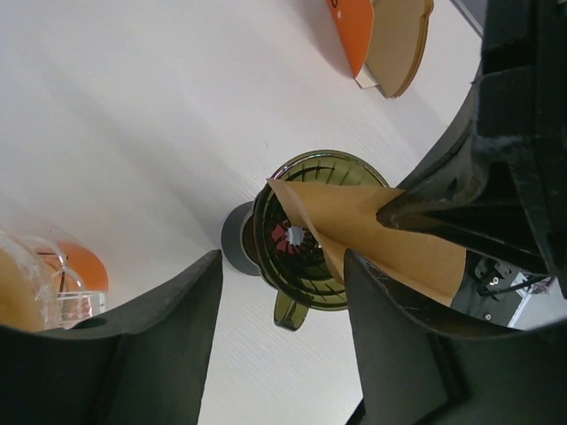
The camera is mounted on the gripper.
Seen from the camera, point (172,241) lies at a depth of 15 inches.
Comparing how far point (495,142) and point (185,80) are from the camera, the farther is point (185,80).
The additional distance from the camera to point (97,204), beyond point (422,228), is 8 inches.
